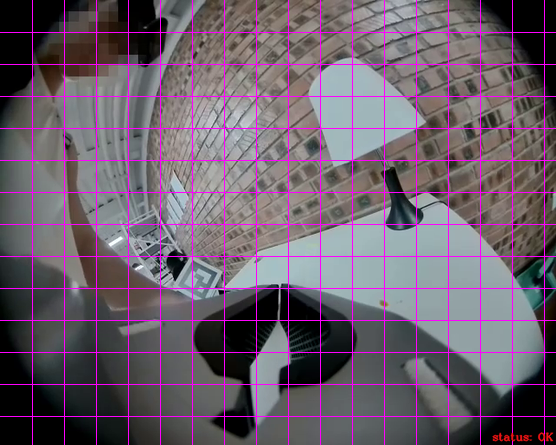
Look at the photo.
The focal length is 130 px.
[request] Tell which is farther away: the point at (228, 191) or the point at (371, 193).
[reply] point at (228, 191)
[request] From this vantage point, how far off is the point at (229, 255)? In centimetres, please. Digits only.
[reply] 100.9
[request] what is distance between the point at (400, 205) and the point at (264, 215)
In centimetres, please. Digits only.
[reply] 52.5
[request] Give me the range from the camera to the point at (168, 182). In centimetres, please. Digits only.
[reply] 105.1
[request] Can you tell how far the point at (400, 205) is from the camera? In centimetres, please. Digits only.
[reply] 23.9
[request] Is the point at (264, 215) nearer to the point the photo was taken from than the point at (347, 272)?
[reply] no
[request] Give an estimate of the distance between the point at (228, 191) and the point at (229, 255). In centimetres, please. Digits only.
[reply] 56.1
